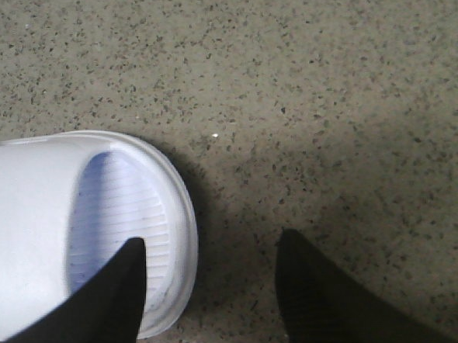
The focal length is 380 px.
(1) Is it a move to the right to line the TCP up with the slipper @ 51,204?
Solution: no
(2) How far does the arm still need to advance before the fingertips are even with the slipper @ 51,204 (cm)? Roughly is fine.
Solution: 4
